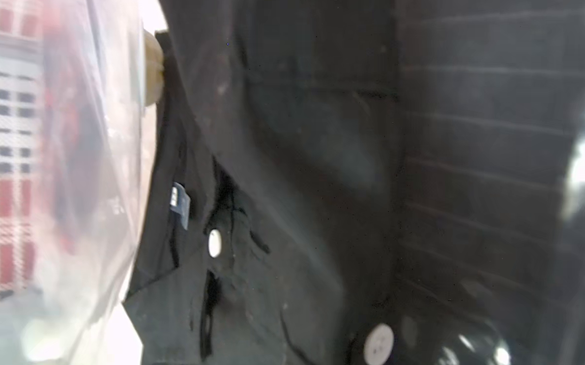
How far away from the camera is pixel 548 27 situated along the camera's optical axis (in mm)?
78

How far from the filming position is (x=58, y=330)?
52.3cm

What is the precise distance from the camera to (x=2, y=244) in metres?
0.66

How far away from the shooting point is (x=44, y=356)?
51.7 cm

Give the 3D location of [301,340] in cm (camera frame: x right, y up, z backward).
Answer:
(0.2, -3.2, -7.2)

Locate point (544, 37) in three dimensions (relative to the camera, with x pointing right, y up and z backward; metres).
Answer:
(0.063, 0.034, -0.078)

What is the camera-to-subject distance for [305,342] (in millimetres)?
71

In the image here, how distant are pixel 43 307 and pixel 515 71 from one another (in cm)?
65.9

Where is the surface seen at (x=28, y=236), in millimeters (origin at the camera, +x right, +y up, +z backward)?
(-520, -101, -689)

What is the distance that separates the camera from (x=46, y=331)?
1.704 feet

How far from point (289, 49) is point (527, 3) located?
0.06 meters

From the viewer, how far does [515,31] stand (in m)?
0.08

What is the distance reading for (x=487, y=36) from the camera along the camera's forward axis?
8.8 centimetres

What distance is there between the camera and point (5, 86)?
713mm
